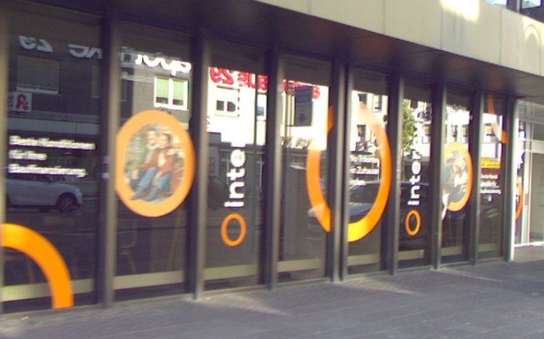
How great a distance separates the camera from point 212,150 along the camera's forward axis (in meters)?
9.65

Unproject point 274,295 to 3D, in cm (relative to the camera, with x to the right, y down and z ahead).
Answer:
(1, 143, 825)

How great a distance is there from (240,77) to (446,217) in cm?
672

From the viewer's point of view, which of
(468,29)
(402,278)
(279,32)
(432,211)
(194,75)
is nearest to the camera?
(194,75)

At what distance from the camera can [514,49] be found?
996cm

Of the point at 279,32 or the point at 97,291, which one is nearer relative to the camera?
the point at 97,291

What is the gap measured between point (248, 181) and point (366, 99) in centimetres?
229

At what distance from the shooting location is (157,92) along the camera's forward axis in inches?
415

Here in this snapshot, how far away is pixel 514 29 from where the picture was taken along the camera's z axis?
9.94 metres

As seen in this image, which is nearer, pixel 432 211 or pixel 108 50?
pixel 108 50

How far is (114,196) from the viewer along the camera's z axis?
6970 mm

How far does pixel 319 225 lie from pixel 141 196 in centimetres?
329

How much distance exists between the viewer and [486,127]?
13.9 m

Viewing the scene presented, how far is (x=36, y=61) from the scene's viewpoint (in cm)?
906

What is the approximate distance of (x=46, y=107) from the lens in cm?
1333

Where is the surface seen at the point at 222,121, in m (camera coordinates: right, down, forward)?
(-0.69, -0.63, 9.49)

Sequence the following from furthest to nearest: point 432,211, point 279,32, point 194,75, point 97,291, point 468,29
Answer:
1. point 432,211
2. point 468,29
3. point 279,32
4. point 194,75
5. point 97,291

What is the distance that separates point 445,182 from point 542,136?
7.34 m

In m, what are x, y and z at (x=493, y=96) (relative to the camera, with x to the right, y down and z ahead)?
(3.90, -1.25, 13.06)

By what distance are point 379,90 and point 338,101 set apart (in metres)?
1.52

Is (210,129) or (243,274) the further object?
(243,274)

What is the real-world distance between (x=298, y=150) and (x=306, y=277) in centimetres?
185

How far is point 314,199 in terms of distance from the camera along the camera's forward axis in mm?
9543
